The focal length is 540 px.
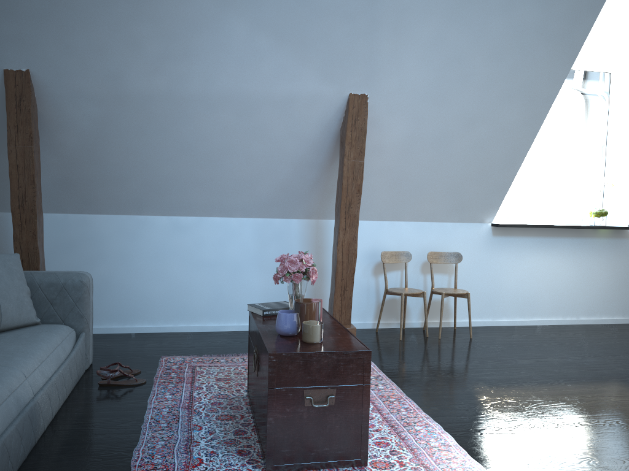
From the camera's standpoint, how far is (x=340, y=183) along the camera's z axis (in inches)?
158

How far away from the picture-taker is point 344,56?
363cm

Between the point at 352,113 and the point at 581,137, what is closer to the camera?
the point at 352,113

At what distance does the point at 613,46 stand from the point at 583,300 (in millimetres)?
2359

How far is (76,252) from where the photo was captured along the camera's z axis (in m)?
4.28

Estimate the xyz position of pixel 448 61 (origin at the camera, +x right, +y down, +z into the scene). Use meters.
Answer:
(0.93, -1.20, 3.76)

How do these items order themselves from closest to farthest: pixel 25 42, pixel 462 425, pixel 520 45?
pixel 462 425 < pixel 25 42 < pixel 520 45

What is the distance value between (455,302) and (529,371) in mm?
1195

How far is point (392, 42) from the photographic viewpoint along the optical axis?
11.8 feet

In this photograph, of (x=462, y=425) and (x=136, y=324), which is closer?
(x=462, y=425)

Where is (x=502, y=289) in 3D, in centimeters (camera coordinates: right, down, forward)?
(174, 50, 504)

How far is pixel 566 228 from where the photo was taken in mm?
5011

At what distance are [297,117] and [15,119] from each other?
72.3 inches

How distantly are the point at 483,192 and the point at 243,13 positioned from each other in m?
2.53

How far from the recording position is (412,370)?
3598 millimetres

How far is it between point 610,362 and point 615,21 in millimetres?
2641

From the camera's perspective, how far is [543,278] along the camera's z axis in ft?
16.8

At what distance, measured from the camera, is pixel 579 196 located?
785 inches

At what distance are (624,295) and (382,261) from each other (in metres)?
2.58

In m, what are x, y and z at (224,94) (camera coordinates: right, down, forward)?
(-0.61, -0.96, 3.71)

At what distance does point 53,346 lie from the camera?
113 inches

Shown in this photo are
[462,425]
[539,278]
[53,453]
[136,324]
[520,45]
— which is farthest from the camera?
[539,278]

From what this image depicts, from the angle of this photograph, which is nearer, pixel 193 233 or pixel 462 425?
pixel 462 425
